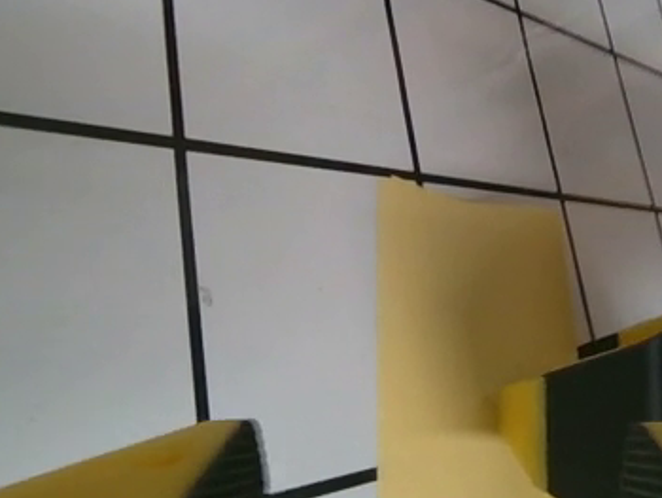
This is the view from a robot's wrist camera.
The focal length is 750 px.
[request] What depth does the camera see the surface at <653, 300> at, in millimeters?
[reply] 382 millimeters
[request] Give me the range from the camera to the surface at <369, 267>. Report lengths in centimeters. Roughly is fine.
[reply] 26 centimeters
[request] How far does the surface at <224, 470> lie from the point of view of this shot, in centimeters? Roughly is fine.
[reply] 9 centimeters
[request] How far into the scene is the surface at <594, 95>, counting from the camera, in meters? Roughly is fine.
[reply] 0.40 meters
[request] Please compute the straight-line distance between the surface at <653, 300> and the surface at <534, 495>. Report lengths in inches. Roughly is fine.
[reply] 6 inches
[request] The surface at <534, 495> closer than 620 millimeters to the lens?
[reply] yes
